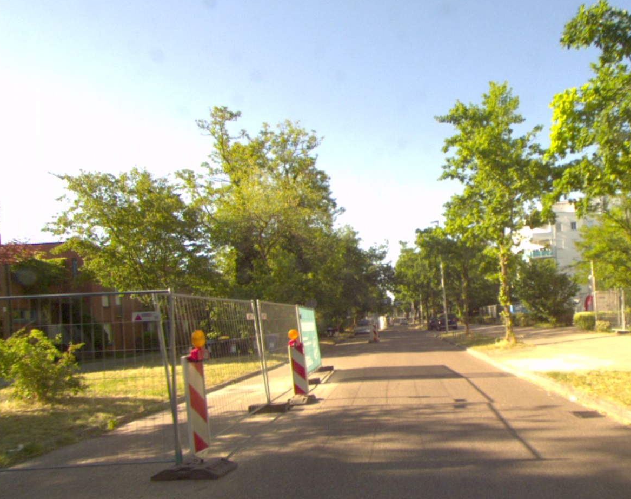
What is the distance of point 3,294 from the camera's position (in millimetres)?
30588

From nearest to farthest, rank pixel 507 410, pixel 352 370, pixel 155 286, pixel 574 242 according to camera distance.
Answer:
pixel 507 410
pixel 352 370
pixel 155 286
pixel 574 242

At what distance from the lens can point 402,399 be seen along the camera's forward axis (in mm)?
9340

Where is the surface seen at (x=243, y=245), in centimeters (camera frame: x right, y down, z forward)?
(-387, -8, 3098)

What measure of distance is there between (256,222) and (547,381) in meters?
22.0

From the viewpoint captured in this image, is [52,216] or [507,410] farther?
[52,216]

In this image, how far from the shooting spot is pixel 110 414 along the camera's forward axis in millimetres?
10553

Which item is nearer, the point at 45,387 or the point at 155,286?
the point at 45,387

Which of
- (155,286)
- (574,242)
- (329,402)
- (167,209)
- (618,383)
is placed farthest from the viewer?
(574,242)

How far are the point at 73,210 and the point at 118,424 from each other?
18712 millimetres

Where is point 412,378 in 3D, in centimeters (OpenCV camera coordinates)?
(260, 340, 1248)

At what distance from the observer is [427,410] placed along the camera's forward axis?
8.06 meters

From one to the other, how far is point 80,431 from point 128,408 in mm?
2114

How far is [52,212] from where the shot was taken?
27558mm

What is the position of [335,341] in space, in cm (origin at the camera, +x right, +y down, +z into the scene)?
(165, 677, 3604)

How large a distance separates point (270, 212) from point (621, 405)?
20384 millimetres

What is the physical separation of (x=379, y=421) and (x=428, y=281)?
2303 inches

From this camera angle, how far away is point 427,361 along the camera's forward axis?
16633mm

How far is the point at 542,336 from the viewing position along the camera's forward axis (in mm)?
22719

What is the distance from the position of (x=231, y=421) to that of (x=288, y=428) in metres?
1.68

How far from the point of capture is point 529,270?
34921 mm

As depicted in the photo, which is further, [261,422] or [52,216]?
[52,216]

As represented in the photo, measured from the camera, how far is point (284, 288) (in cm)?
2460
